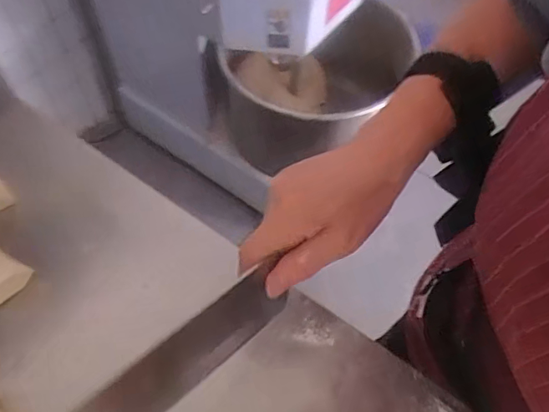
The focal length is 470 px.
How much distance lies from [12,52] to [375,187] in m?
1.21

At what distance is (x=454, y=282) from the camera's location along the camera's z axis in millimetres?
423

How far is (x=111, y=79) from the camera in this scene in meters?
1.54

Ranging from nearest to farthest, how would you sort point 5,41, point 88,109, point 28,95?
point 5,41, point 28,95, point 88,109

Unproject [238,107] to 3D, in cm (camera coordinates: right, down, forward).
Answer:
(-9.3, -24.9, 120.2)

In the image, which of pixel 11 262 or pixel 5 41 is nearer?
pixel 11 262

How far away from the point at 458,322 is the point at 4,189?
46.0 cm

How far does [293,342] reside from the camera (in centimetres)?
41.6

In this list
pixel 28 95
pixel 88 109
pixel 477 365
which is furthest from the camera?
pixel 88 109

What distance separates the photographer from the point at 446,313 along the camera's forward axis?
0.43 meters

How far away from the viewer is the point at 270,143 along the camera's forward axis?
132.1 cm

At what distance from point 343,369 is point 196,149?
3.785 feet

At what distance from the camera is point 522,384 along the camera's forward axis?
26.5 centimetres

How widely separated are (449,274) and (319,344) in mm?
130

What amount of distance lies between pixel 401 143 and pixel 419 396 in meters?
0.22

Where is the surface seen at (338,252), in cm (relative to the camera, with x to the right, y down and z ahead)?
(4.2, 3.2, 32.1)

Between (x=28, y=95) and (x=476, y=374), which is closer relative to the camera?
(x=476, y=374)

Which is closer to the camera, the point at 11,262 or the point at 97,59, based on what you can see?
the point at 11,262

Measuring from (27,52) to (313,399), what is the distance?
1213 millimetres

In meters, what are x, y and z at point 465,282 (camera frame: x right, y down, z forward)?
(0.162, 0.066, 0.414)

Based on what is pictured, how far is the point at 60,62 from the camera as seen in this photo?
132.9 cm

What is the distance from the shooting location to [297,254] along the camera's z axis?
32.0cm

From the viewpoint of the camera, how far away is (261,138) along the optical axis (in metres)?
1.30
